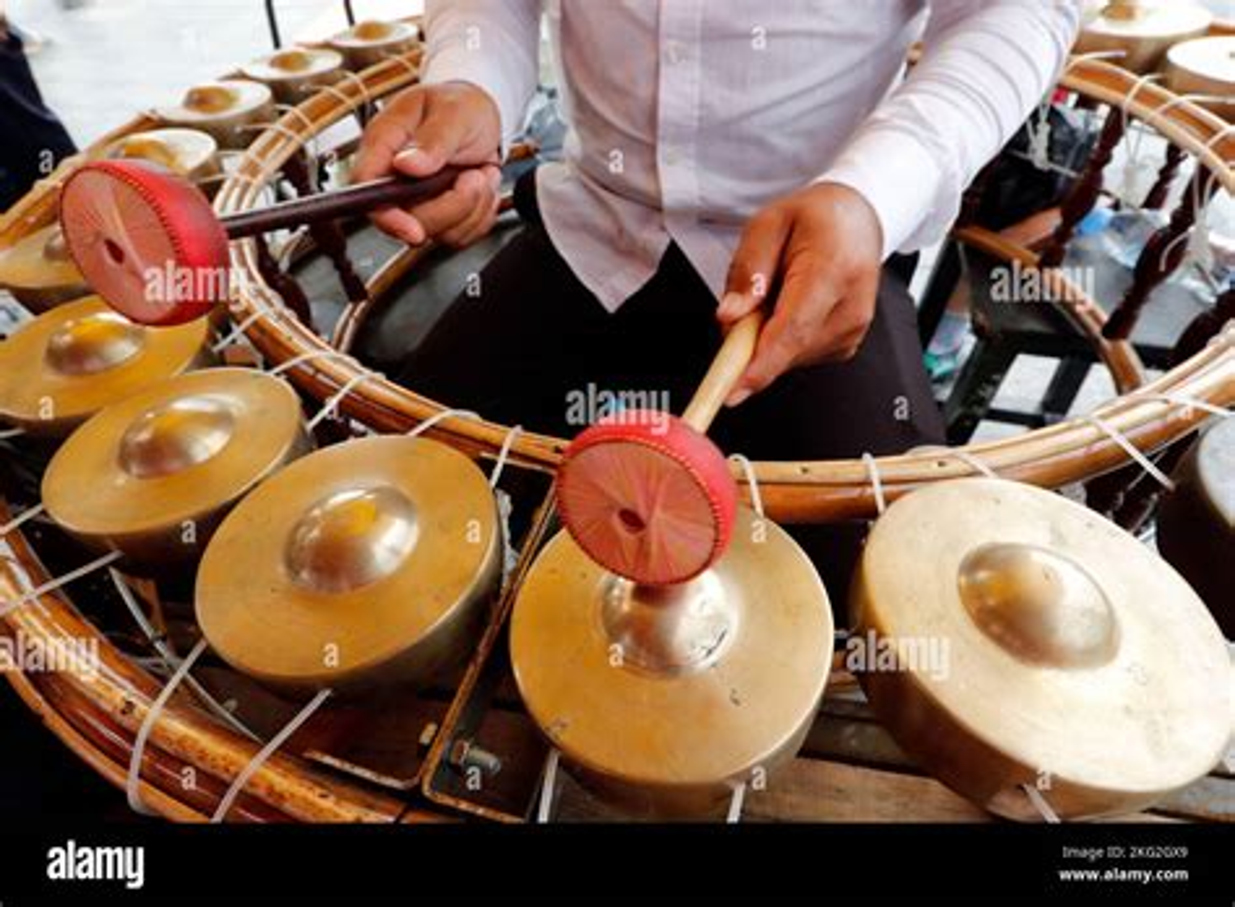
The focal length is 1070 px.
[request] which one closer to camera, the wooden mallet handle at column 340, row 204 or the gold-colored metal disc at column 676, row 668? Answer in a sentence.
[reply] Of the wooden mallet handle at column 340, row 204 and the gold-colored metal disc at column 676, row 668, the one in front from the camera's view is the gold-colored metal disc.
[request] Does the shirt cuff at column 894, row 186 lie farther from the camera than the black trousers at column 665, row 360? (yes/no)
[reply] no
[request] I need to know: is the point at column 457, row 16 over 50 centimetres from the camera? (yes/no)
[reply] yes
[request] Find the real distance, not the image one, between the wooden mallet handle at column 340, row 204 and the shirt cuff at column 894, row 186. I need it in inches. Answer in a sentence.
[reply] Measured in 3D, the distance from the wooden mallet handle at column 340, row 204 to the shirt cuff at column 894, row 186 is 14.2 inches.
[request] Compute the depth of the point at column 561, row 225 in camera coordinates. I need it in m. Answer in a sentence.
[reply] The z-distance from the camera to the point at column 561, row 225 is 0.988 metres.
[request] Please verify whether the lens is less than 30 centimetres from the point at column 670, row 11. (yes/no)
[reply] no
